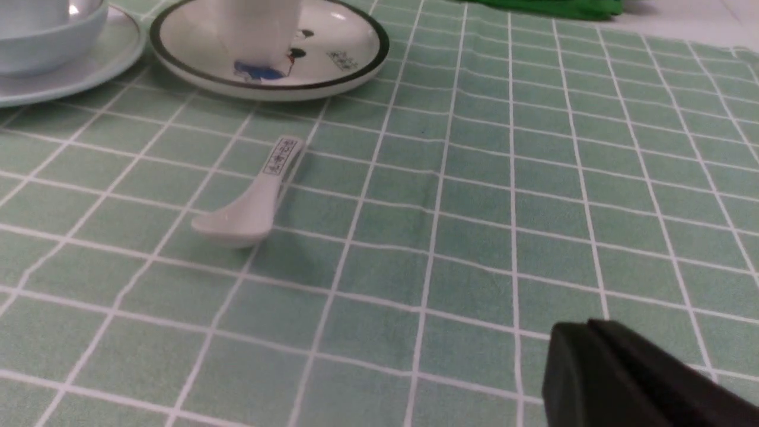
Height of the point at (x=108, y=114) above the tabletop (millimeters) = 0
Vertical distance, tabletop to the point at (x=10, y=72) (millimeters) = 24
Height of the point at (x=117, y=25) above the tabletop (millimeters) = 15
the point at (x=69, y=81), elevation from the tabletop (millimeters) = 16
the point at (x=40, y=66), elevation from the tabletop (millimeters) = 25
